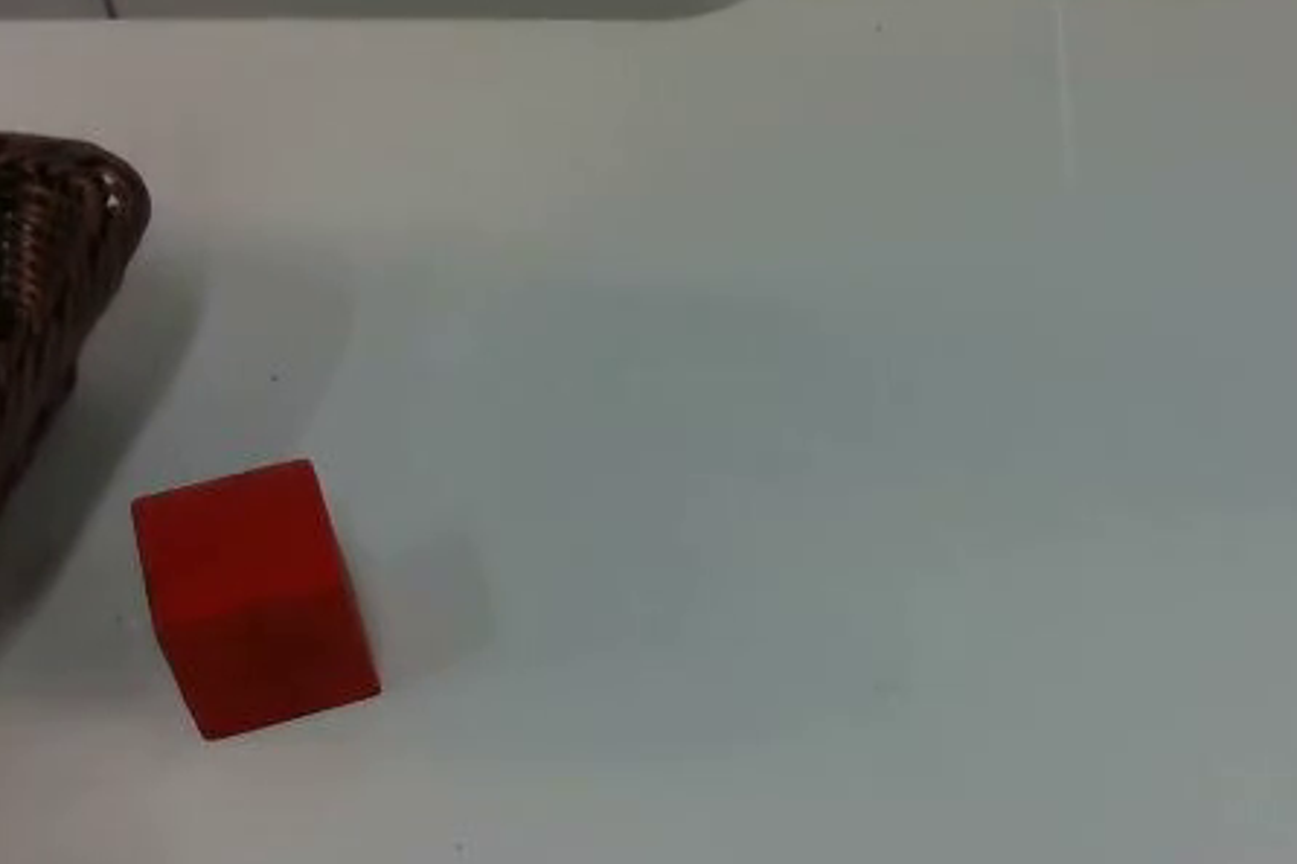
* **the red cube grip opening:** 50 mm
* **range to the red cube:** 455 mm
